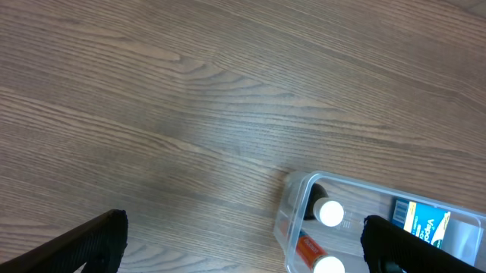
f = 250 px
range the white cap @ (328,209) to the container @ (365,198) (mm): 177
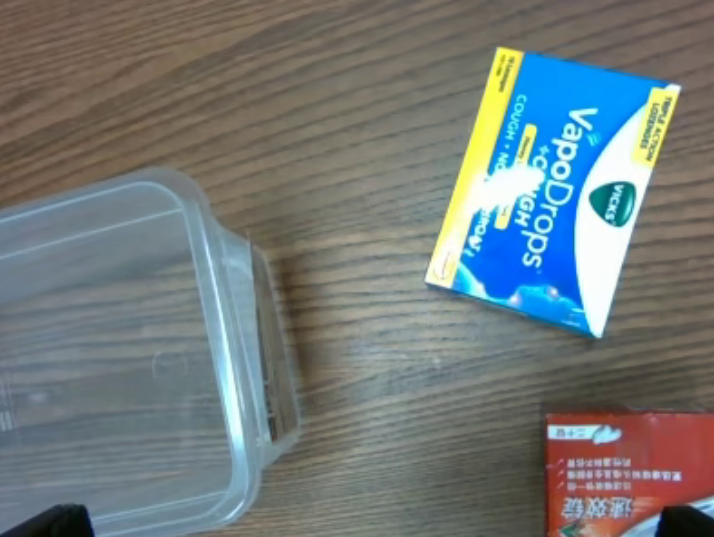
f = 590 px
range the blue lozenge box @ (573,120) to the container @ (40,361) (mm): 309
